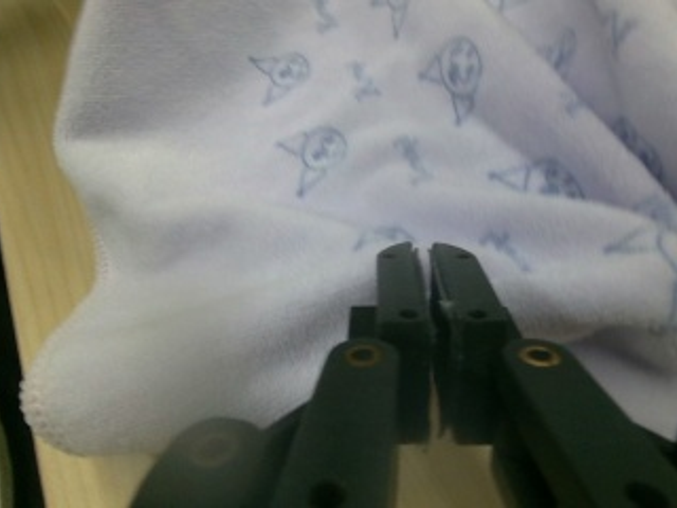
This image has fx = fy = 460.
**Distance from camera: which is greater, the spot at [521, 106] or the spot at [26, 282]?**
The spot at [26, 282], it's more distant.

**Tell me how far it is between the spot at [521, 106] and the spot at [627, 343].**
They're about 7.6 centimetres apart.

**depth check: the spot at [561, 28] vs the spot at [606, 130], which is farther**
I'd go with the spot at [561, 28].

**depth of the spot at [341, 51]**
The depth is 18.3 centimetres.

**How far into the scene is the spot at [47, 418], counting from the camera?**
10.8 centimetres, roughly.

**how far away is the spot at [606, 130] from the spot at [47, 418]**
I'd say 15.5 centimetres.

